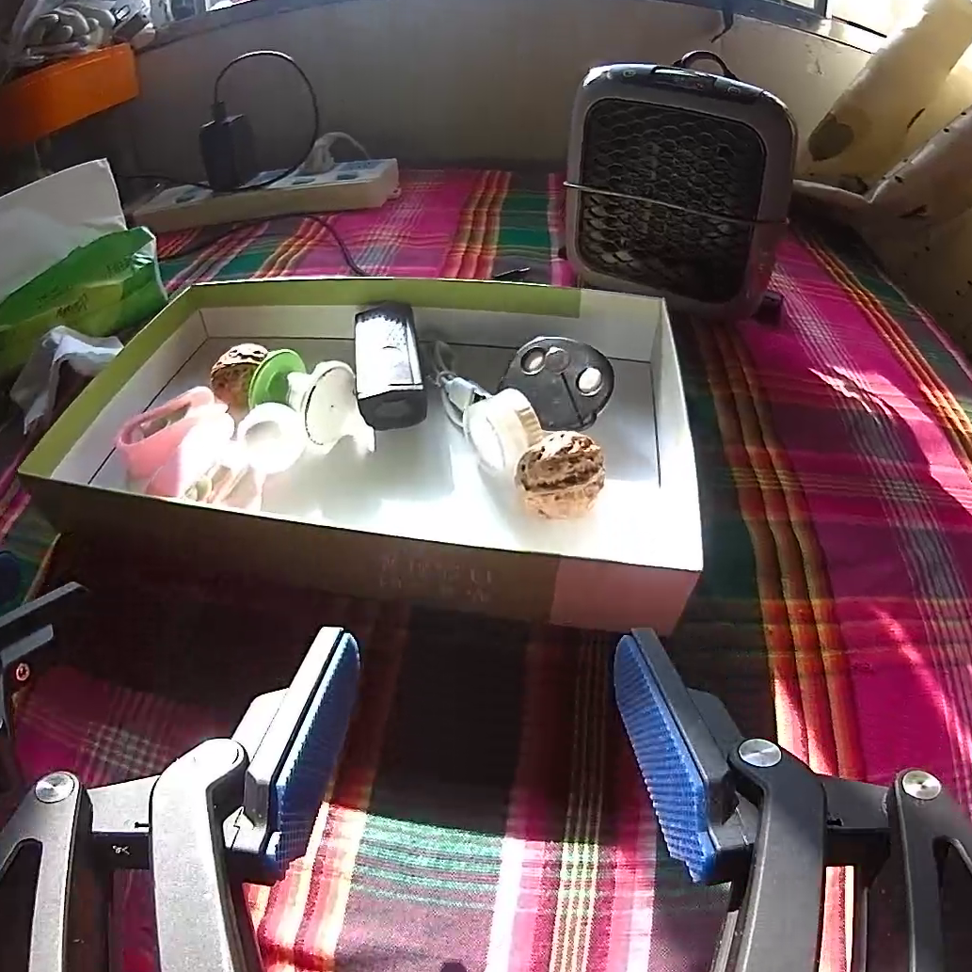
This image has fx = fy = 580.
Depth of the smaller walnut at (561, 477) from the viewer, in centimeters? 17.8 cm
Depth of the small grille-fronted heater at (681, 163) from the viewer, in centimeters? 23.3 cm
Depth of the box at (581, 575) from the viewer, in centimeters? 14.7 cm
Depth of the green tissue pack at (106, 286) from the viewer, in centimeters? 28.5 cm
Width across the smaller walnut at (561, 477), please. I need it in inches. 1.1 in
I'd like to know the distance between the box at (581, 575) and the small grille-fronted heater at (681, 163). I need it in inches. 8.3 in
